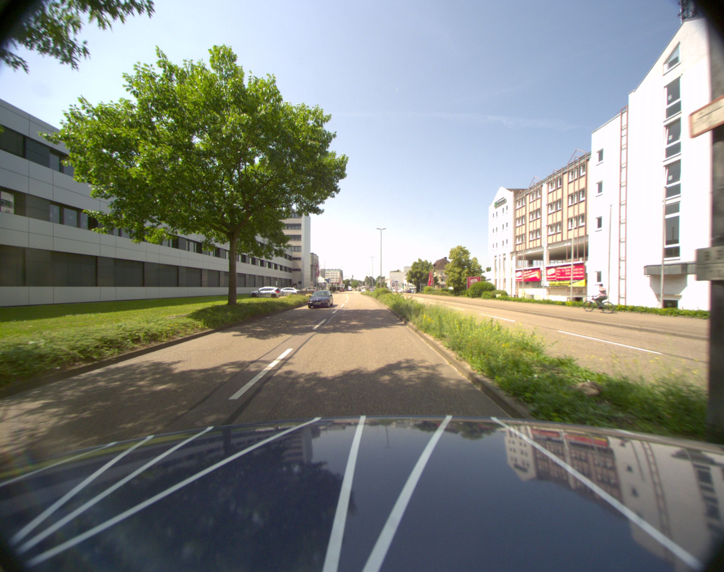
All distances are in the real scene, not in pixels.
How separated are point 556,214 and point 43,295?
48.8m

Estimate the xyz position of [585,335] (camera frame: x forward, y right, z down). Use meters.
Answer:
(9.34, 8.14, 1.71)

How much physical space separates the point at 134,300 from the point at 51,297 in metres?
5.83

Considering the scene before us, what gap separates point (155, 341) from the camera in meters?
6.99

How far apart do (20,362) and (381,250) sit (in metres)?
35.1

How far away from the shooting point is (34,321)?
10190 millimetres

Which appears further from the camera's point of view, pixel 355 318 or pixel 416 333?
pixel 355 318

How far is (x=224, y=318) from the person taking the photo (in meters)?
10.9

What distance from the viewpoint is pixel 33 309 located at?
44.7 feet

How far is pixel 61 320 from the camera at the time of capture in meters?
10.6

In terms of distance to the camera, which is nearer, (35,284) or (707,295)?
(707,295)

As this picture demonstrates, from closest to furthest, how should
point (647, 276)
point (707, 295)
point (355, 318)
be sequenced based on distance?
point (707, 295)
point (355, 318)
point (647, 276)

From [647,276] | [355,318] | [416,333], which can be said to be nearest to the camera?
[416,333]

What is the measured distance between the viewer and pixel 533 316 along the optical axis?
1588cm

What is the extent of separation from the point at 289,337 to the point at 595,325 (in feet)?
44.3

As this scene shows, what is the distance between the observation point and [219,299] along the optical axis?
26.0 metres

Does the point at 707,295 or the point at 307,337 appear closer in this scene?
the point at 707,295

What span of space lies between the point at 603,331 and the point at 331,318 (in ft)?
39.9

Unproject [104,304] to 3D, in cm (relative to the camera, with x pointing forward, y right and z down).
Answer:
(1698, -1728, 107)

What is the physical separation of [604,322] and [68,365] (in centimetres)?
1855

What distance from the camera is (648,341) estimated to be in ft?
27.3

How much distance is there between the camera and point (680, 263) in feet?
57.3

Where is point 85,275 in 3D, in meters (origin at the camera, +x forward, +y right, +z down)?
(17.84, -19.50, -0.92)
